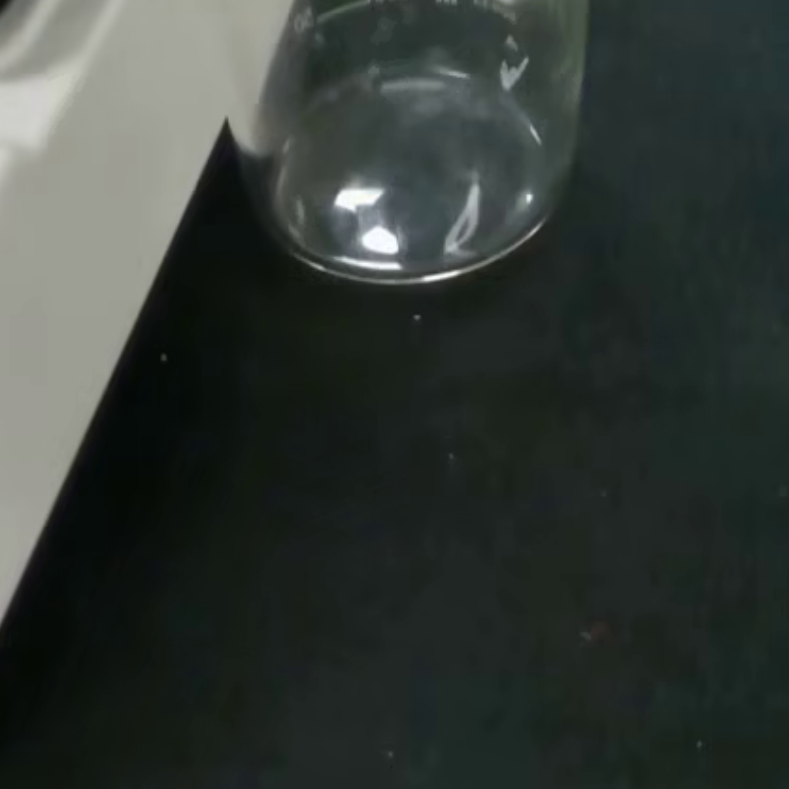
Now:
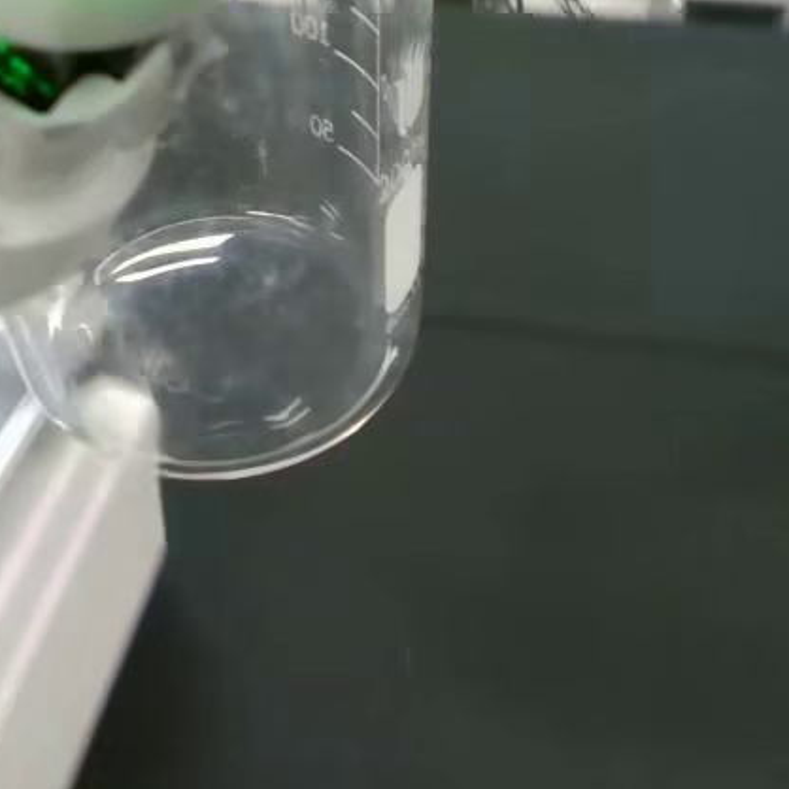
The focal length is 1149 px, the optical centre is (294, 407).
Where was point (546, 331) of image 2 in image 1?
out of view
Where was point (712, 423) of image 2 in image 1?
out of view
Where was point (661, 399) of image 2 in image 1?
out of view
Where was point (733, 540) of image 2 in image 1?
out of view
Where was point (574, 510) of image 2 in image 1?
out of view
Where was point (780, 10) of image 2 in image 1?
out of view
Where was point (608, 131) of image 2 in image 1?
out of view
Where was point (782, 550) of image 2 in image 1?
out of view
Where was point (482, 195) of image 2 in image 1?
out of view
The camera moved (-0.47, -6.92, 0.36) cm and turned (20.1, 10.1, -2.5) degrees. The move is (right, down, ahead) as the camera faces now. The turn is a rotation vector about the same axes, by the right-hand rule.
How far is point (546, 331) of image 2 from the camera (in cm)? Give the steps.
Match in image 1: out of view, so can't triangulate
Depth by eye ≈ 39.7 cm
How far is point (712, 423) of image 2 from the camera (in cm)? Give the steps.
Match in image 1: out of view, so can't triangulate
Depth by eye ≈ 35.9 cm
